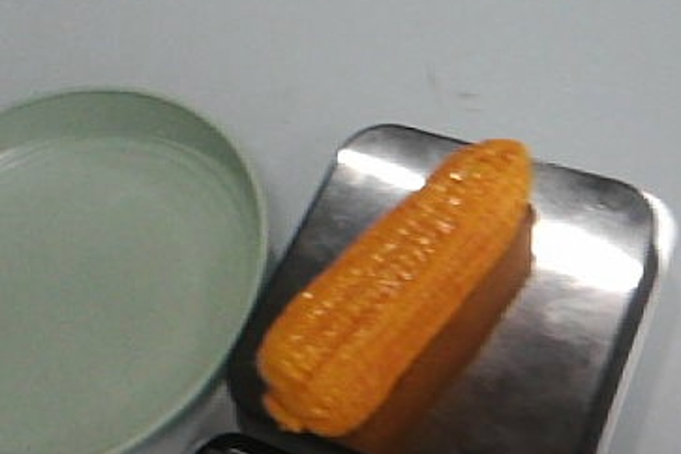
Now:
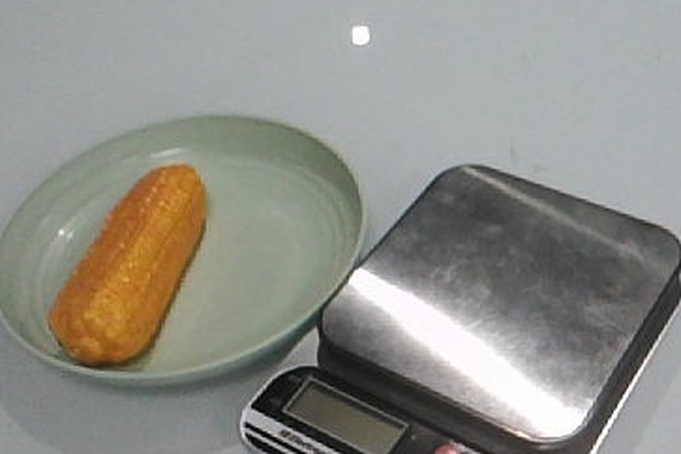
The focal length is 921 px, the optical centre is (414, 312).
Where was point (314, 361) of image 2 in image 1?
[233, 425]
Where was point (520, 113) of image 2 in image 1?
[432, 18]
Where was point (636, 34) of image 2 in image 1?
out of view
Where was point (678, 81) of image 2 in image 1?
out of view
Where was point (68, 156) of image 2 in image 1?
out of view
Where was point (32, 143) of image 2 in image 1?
out of view
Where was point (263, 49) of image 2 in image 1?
out of view
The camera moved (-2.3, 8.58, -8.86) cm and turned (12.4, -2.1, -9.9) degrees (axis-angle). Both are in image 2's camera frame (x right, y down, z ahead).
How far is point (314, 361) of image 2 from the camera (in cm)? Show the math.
Match in image 1: (233, 425)
Lens distortion: small
Corrected for the turn = (233, 425) rotated by (-12.4, 2.1, 9.9) degrees = (225, 601)
Shift in y = 601 − 361 = 240 px
Pixels from centre = 601 − 312 = 289 px
Depth = (focal length × move down − pixels from centre × move ahead) ÷ shift = (921 × 8.58 − 289 × (-8.86)) ÷ 240 = (7902.18 − (-2560.54)) ÷ 240 = 10462.72 ÷ 240 = 43.6 cm
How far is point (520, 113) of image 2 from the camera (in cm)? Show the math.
Match in image 1: (432, 18)
Lens distortion: small
Corrected for the turn = (432, 18) rotated by (-12.4, 2.1, 9.9) degrees = (496, 235)
Shift in y = 235 − 113 = 122 px
Pixels from centre = 235 − 312 = -77 px
Depth = (focal length × move down − pixels from centre × move ahead) ÷ shift = (921 × 8.58 − (-77) × (-8.86)) ÷ 122 = (7902.18 − 682.22) ÷ 122 = 7219.96 ÷ 122 = 59.2 cm
